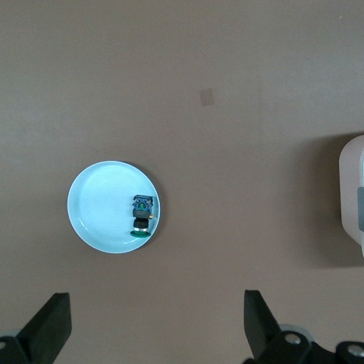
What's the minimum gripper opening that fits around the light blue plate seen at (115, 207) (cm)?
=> Around 18.5 cm across.
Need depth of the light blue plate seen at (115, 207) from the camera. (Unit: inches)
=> About 23.2 in from the camera.
